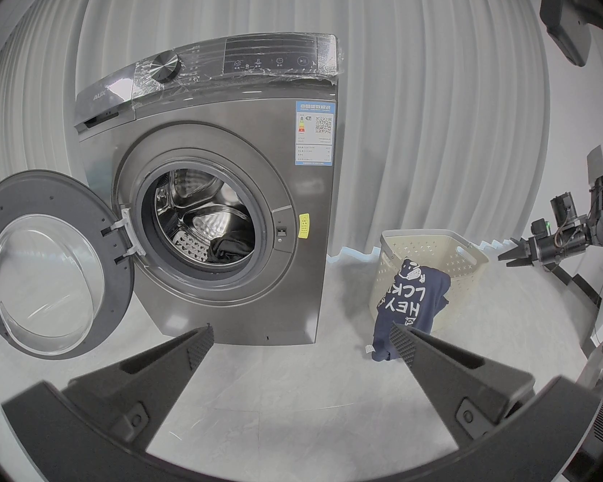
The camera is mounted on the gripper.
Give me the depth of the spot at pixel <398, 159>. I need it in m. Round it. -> 0.86 m
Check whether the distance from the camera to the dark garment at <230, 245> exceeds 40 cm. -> yes
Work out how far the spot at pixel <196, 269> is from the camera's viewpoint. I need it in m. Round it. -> 0.48 m
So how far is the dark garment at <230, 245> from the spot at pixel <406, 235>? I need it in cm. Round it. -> 63 cm
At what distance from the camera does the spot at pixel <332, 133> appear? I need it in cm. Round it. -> 29 cm
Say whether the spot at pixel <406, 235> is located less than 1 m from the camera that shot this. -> yes
